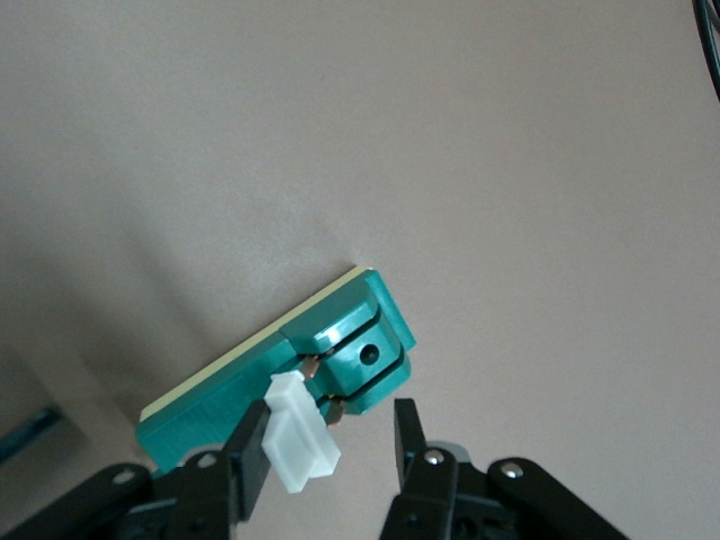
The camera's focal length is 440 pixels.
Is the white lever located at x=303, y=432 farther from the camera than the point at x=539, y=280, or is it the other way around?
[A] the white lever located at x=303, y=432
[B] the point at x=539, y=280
[B] the point at x=539, y=280
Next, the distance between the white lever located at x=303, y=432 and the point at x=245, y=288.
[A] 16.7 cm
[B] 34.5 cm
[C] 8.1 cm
[C] 8.1 cm
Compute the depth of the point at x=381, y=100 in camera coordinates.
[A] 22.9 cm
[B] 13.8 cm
[A] 22.9 cm
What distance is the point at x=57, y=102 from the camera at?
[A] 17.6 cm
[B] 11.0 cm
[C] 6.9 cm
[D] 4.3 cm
[A] 17.6 cm
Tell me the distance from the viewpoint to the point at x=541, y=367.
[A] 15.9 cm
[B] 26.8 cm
[B] 26.8 cm
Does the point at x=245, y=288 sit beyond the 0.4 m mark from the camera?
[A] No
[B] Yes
[A] No
